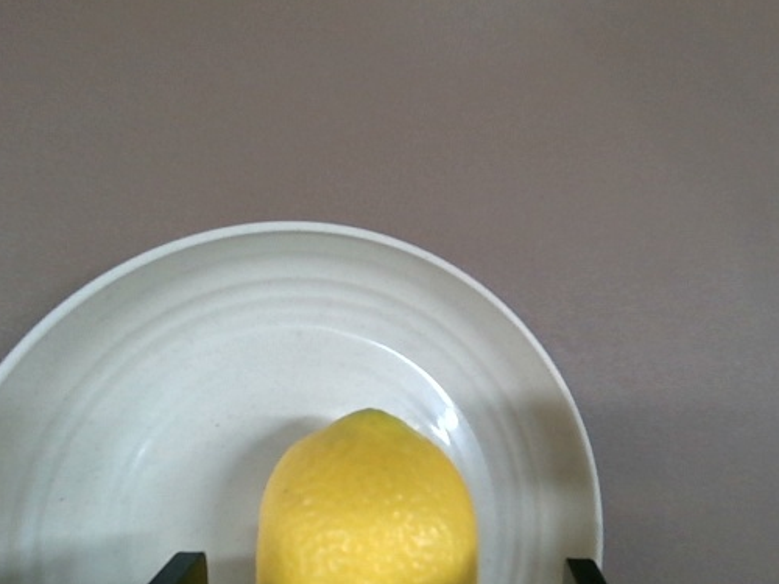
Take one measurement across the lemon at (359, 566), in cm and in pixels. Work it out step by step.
Physical span ≈ 5.5 cm
Endpoints: (256, 566), (475, 566)
Apparent span = 475 − 256 = 219 px
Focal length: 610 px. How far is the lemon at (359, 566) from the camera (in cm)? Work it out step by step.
Distance = focal length × physical span / apparent span = 610 × 5.5 / 219 = 15.3 cm
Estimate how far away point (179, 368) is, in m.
0.186
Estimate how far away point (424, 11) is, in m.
0.232
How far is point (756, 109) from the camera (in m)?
0.284
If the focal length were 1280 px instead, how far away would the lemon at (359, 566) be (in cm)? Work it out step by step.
Distance = focal length × physical span / apparent span = 1280 × 5.5 / 219 = 32.1 cm
